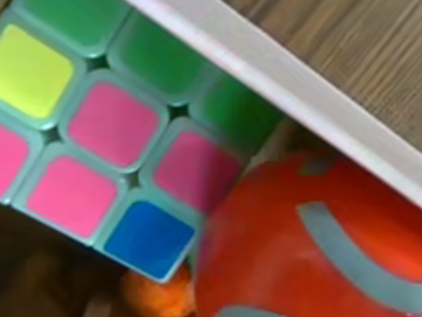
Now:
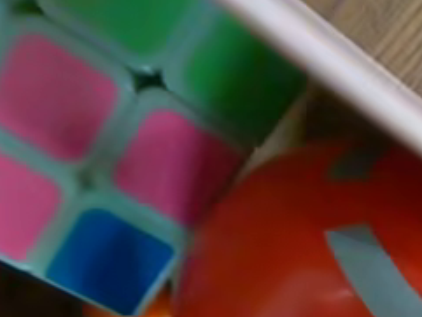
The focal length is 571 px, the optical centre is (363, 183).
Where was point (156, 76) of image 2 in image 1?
[184, 108]
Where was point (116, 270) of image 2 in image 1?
[153, 245]
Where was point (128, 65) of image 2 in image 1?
[166, 101]
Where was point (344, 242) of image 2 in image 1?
[308, 213]
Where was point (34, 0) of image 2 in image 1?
[105, 59]
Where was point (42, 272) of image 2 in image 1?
[102, 246]
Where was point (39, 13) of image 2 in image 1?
[107, 67]
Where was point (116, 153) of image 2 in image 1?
[156, 161]
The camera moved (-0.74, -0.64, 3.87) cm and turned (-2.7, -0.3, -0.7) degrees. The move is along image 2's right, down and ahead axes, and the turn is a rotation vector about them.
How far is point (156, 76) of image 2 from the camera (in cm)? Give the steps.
Same point in image 1: (184, 108)
Lens distortion: small
Corrected for the turn = (184, 108) rotated by (2.7, 0.3, 0.7) degrees = (187, 78)
Parallax in x = 187 - 156 = 31 px
Pixels from centre = 187 - 363 = -176 px
Depth = (focal length × move right - pixels from centre × move ahead) / parallax = (571 × (-0.74) - (-176) × 3.87) / 31 = (-422.54 - (-681.12)) / 31 = 258.58 / 31 = 8.3 cm
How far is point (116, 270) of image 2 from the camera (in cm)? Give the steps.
Same point in image 1: (153, 245)
Lens distortion: small
Corrected for the turn = (153, 245) rotated by (2.7, 0.3, 0.7) degrees = (157, 215)
Parallax in y = 215 - 270 = -55 px
Pixels from centre = 215 - 183 = 32 px
Depth = (focal length × move down - pixels from centre × move ahead) / parallax = (571 × (-0.64) - 32 × 3.87) / (-55) = (-365.44 - 123.84) / (-55) = -489.28 / (-55) = 8.9 cm
